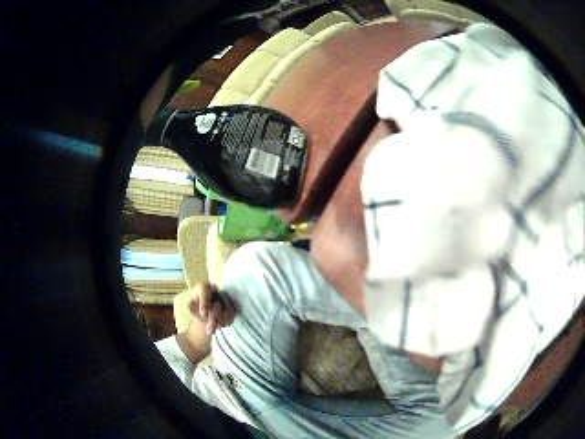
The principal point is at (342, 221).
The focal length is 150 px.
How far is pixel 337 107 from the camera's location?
0.475 ft

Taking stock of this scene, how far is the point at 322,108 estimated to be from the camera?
162mm

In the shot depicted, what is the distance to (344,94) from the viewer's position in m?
0.145

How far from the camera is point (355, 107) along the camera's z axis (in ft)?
0.416

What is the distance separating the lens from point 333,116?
5.59 inches

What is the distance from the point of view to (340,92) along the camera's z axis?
15.1 cm
